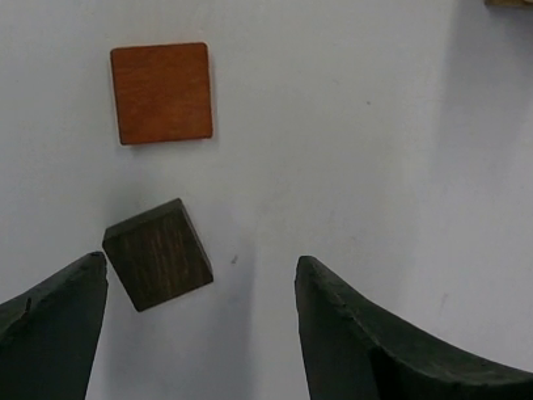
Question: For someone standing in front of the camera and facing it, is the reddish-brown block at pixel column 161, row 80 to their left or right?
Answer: right

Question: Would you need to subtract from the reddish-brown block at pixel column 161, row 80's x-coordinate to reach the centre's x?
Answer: no

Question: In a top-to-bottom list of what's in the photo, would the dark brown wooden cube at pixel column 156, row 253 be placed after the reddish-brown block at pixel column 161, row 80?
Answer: yes

